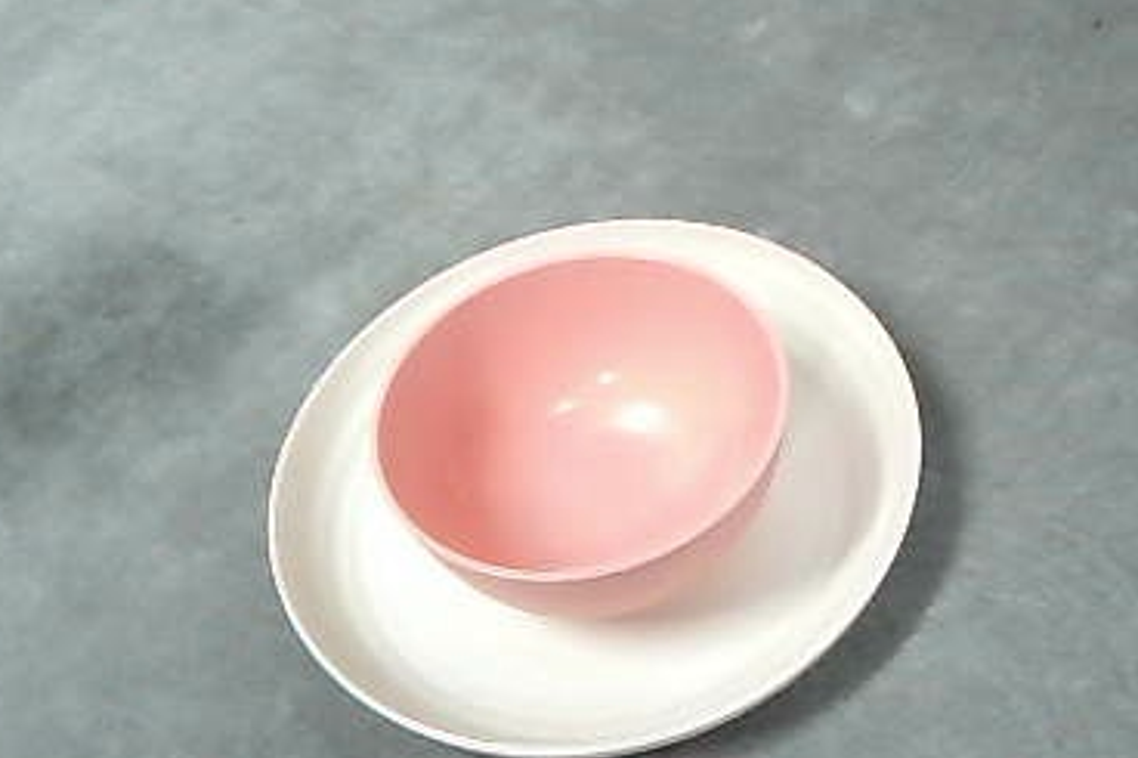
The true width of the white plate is 20cm.
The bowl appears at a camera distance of 44cm.
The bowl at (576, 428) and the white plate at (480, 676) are 9cm apart.
